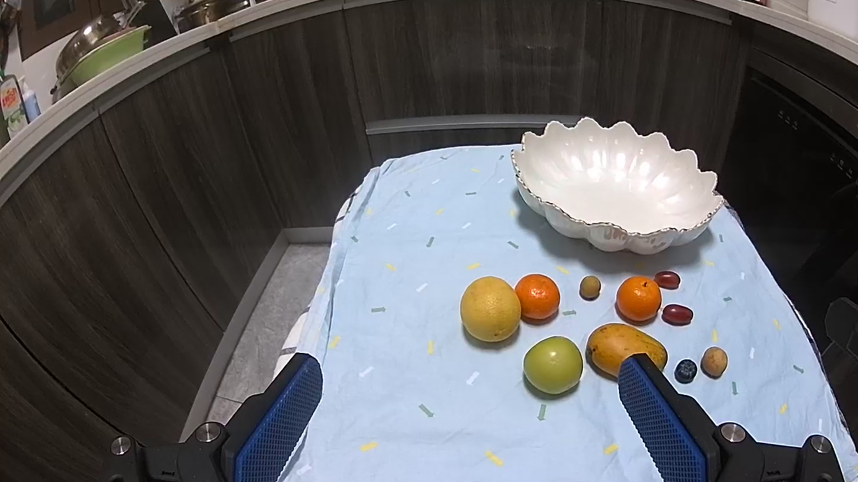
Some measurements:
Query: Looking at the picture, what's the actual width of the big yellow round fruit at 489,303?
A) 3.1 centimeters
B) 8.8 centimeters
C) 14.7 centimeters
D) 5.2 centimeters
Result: D) 5.2 centimeters
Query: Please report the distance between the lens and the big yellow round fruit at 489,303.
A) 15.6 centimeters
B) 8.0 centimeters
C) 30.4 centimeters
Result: C) 30.4 centimeters
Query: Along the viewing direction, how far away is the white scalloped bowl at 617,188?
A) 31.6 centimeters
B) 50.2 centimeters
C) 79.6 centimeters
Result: B) 50.2 centimeters
